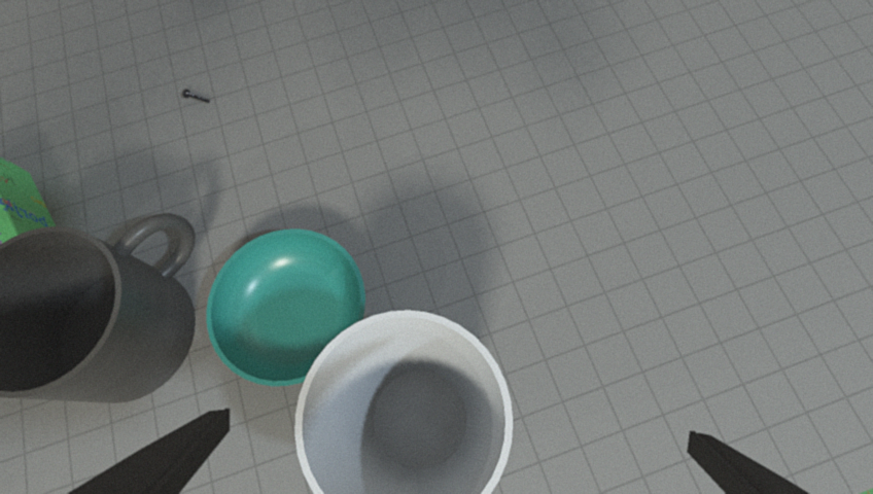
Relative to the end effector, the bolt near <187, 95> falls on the left.
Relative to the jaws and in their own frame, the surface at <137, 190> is 0.23 m to the left, 0.05 m up and 0.26 m forward.
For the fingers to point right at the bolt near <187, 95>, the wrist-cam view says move up.
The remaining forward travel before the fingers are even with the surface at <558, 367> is 0.19 m.
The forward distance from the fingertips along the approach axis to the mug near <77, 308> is 0.22 m.
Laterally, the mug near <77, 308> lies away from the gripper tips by 0.25 m to the left.
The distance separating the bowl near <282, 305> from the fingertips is 0.24 m.
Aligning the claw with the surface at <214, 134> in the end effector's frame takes 0.17 m to the left and 0.09 m up.
